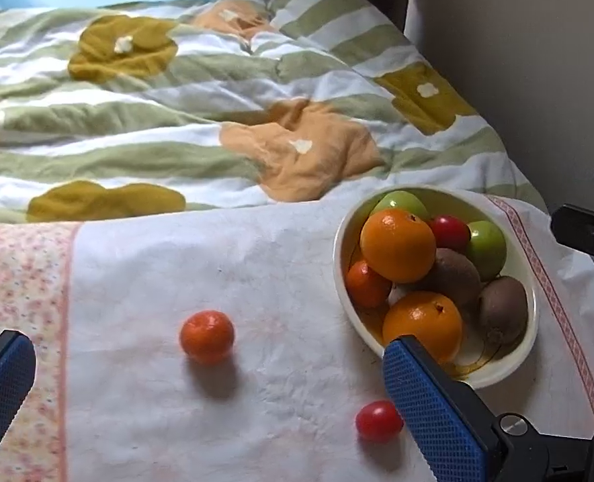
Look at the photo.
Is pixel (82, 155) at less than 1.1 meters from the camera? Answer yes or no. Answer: Yes
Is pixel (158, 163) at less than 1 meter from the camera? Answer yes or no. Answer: Yes
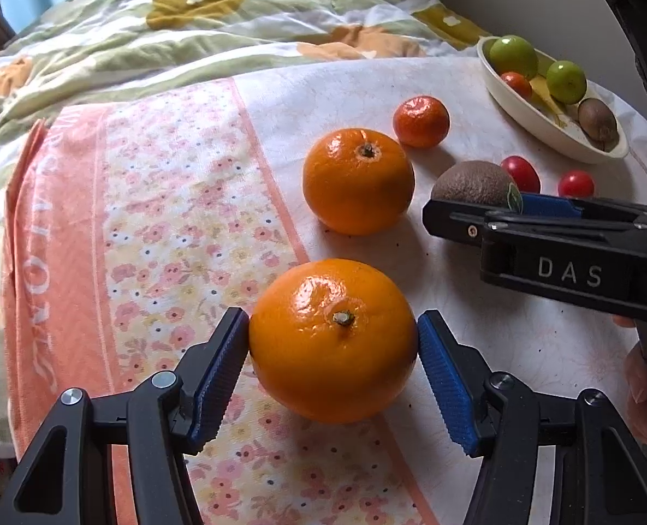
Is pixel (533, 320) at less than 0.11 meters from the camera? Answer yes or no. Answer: No
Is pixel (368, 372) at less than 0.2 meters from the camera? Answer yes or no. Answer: Yes
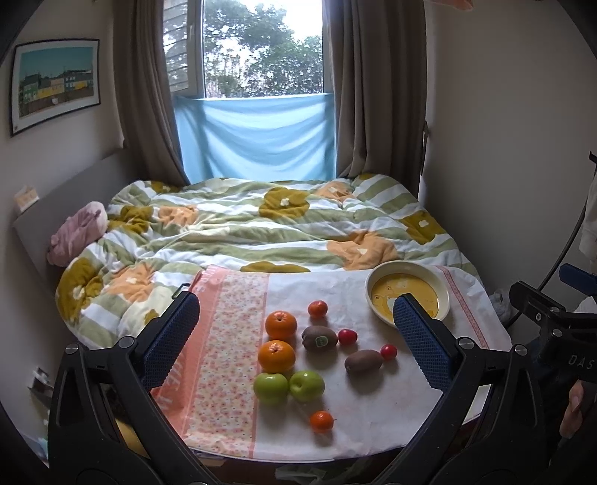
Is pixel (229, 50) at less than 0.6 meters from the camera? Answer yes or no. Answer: No
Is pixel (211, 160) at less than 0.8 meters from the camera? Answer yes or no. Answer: No
